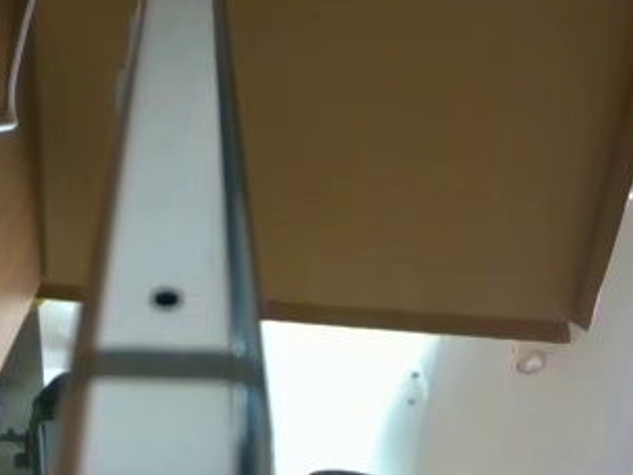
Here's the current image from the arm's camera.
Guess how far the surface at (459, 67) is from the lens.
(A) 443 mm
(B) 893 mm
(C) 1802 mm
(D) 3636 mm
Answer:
(B)
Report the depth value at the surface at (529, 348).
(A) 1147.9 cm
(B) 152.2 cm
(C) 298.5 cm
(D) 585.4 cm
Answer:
(C)
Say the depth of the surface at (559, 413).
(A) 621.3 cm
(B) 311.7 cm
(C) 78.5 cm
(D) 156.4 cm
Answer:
(B)
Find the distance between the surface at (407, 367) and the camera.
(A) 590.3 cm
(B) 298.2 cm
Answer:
(B)
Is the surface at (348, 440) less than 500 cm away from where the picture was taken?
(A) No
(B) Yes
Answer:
(B)
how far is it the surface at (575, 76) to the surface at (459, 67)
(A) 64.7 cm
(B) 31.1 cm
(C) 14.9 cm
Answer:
(C)
